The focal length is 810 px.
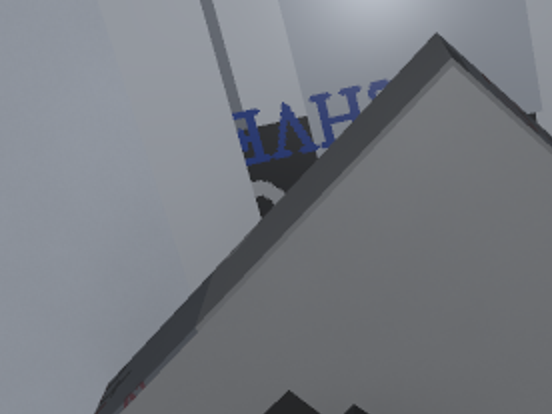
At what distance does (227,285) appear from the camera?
0.148 metres

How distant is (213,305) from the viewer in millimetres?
147

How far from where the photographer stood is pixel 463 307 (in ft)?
0.460

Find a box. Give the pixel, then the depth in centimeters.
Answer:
(533,385), 14.5 centimeters

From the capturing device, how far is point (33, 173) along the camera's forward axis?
0.163 metres

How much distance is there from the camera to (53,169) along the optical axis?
0.163 meters

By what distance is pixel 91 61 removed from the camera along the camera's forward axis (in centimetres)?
15.3

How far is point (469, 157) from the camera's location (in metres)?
0.130

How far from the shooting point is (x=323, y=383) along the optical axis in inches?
5.84
